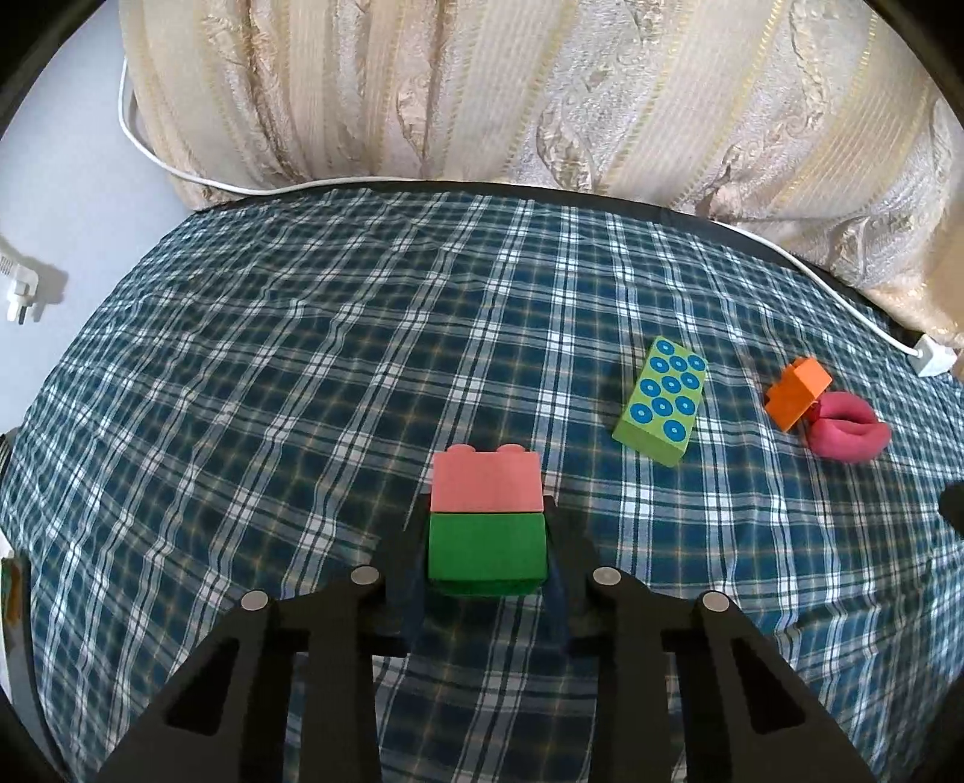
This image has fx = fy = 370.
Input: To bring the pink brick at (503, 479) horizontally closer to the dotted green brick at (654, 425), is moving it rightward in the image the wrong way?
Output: no
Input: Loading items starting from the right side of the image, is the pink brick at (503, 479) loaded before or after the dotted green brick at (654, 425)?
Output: after
